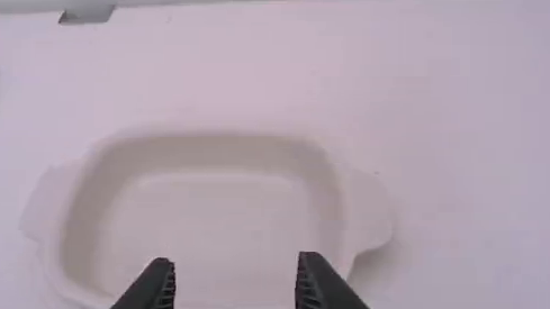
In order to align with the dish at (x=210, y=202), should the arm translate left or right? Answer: left
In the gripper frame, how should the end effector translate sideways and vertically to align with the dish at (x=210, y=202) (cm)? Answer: 2.0 left, then 13.3 down
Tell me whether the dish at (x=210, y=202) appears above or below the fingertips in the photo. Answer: above
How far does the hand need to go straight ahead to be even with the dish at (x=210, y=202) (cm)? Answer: 20.5
